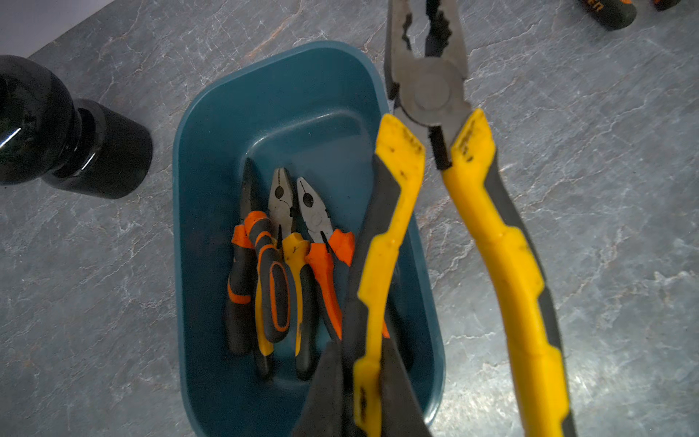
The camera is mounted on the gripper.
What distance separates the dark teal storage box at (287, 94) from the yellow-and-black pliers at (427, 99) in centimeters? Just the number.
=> 17.4
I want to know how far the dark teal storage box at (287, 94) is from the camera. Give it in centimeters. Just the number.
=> 21.4
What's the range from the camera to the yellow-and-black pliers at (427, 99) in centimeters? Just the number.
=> 7.3
